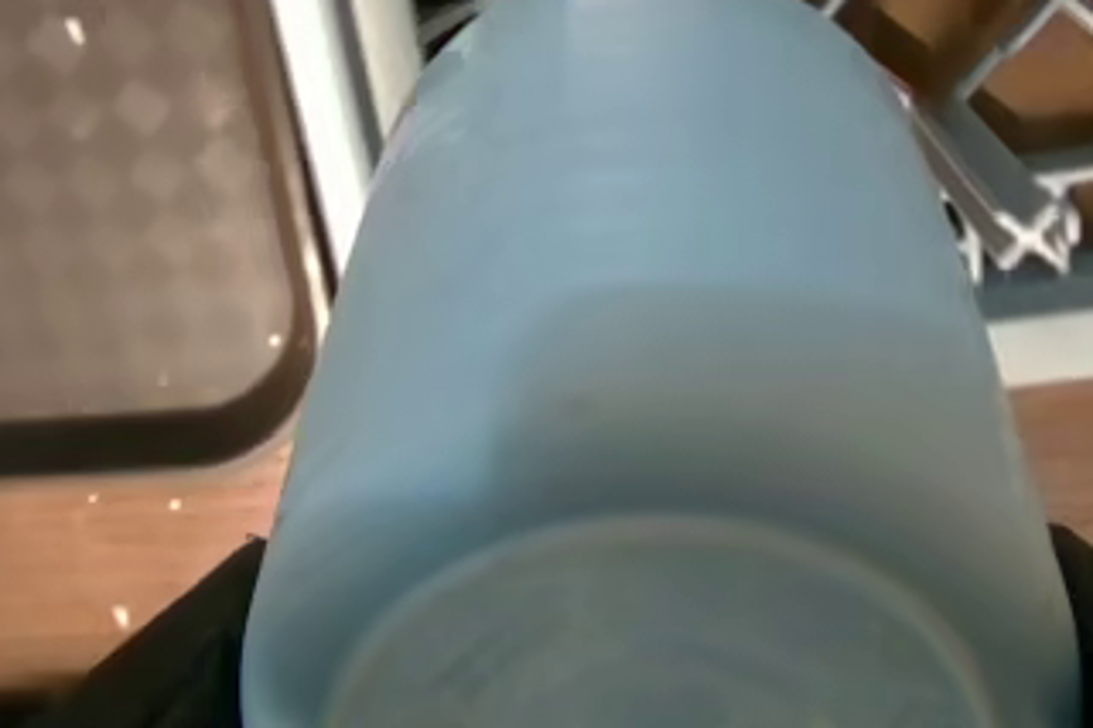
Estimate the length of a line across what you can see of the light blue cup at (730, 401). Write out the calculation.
Physical size ≈ 5.2 cm
Endpoints: (309, 401), (1005, 401)
Apparent size = 1005 - 309 = 696 px
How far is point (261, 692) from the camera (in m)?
0.069
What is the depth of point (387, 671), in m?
0.066
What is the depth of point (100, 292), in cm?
29.5
